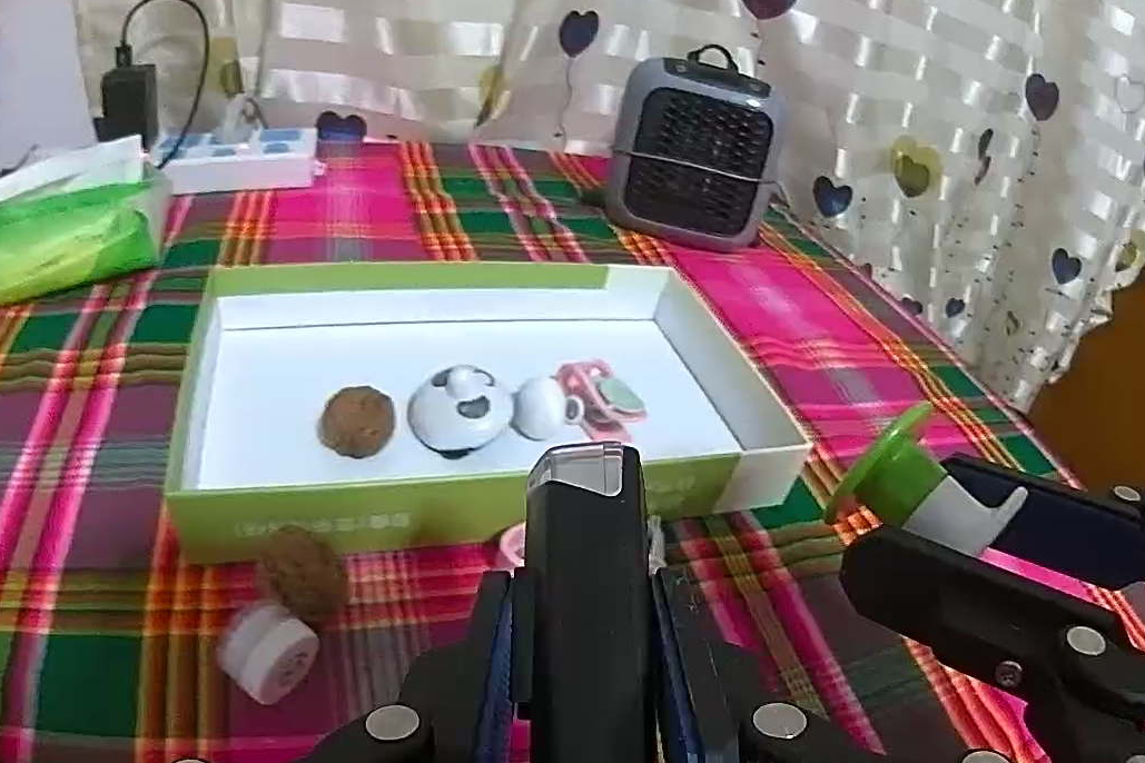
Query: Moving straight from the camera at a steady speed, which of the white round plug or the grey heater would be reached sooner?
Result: the white round plug
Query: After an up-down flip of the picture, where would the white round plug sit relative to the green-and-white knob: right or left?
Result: left
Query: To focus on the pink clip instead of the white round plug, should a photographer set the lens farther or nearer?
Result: farther
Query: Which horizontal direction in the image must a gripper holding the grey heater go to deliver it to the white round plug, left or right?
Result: left
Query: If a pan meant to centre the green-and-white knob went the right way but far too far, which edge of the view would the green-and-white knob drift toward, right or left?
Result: left
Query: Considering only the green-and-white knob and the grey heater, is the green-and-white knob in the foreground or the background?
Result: the foreground
